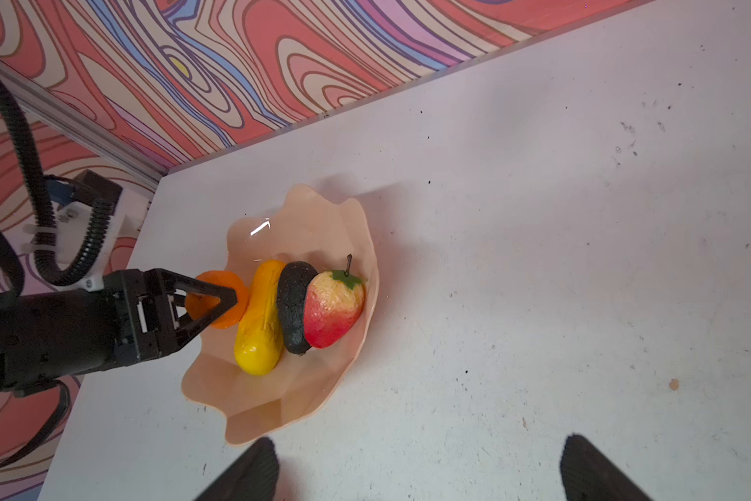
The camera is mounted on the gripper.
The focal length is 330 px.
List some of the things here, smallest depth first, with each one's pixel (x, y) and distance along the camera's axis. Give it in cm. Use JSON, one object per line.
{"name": "yellow squash", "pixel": [259, 344], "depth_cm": 34.5}
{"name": "black avocado", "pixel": [295, 277], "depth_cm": 35.5}
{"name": "orange bowl", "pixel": [317, 231], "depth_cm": 40.5}

